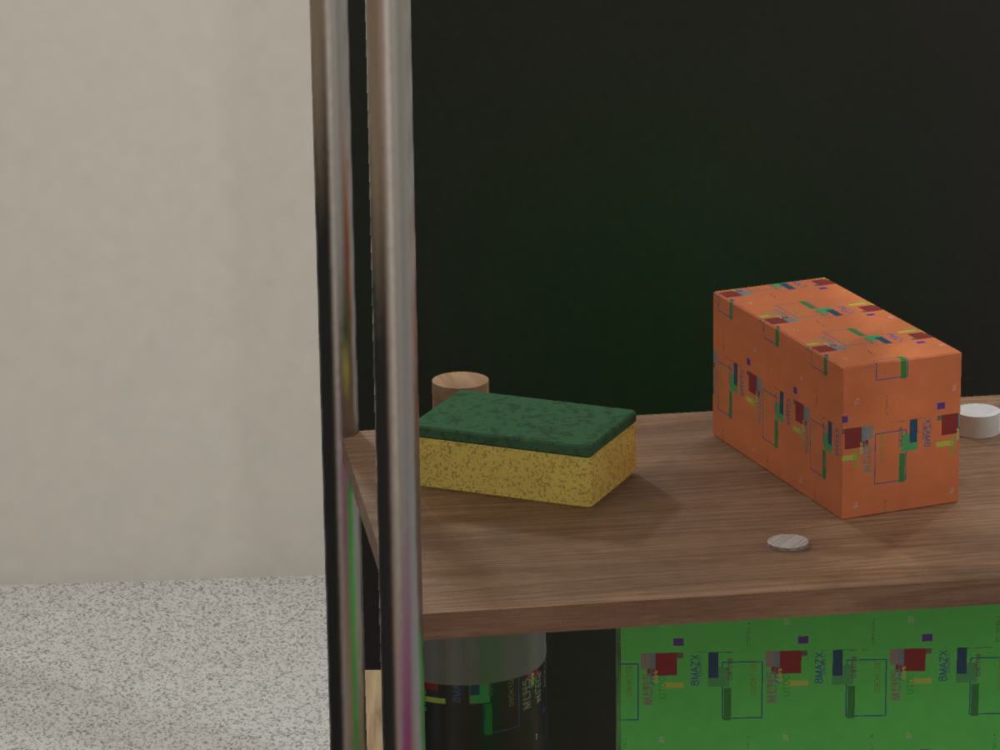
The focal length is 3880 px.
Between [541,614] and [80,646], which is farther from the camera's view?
[80,646]

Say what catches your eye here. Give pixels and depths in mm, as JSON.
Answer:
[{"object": "box", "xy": [837, 397], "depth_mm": 1814}, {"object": "sponge", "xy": [526, 448], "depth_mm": 1847}]

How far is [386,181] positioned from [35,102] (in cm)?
328.0

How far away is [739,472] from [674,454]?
0.042 metres

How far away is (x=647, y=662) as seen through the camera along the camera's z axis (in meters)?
1.813

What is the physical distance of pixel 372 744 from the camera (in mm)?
2382

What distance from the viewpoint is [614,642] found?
2.210 metres

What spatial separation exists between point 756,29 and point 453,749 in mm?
629

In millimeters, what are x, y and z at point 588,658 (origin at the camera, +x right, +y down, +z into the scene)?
(51, 162, 2211)

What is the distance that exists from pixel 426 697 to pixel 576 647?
6.44 inches

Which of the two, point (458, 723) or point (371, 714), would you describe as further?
point (371, 714)

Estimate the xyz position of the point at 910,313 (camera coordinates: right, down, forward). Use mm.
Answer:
(270, -40, 2554)

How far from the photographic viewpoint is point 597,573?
176.1 centimetres

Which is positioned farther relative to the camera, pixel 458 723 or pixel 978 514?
pixel 458 723

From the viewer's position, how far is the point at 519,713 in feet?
6.805

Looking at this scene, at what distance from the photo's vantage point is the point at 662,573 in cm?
176.0

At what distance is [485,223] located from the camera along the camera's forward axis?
2531 millimetres

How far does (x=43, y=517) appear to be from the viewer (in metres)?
5.034
